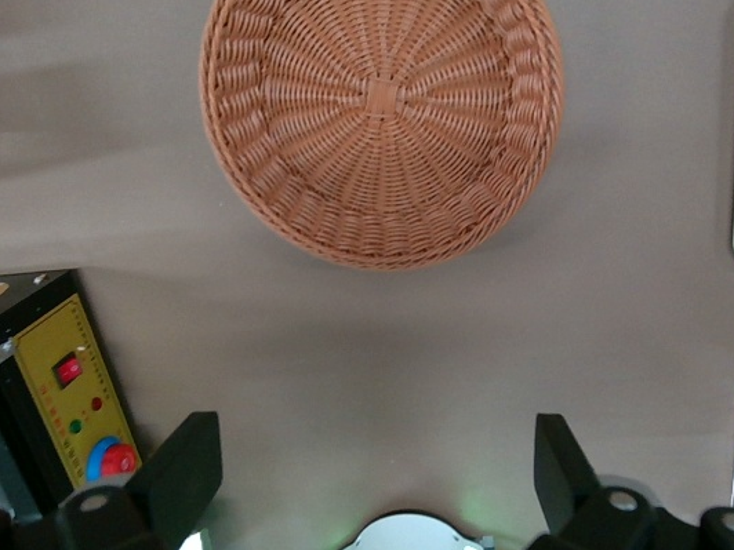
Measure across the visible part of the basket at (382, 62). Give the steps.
Physical size ≈ 28.6 cm
Edge pixels: (202, 90), (562, 90)
Apparent size = 562 - 202 = 360 px
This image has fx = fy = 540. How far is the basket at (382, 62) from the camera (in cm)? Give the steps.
Depth = focal length * physical size / apparent size = 540 * 28.6 / 360 = 42.9 cm
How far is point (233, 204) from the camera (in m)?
0.523
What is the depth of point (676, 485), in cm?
63.4
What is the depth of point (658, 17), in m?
0.449
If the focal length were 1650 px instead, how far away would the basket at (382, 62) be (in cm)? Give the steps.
Depth = focal length * physical size / apparent size = 1650 * 28.6 / 360 = 131.1 cm
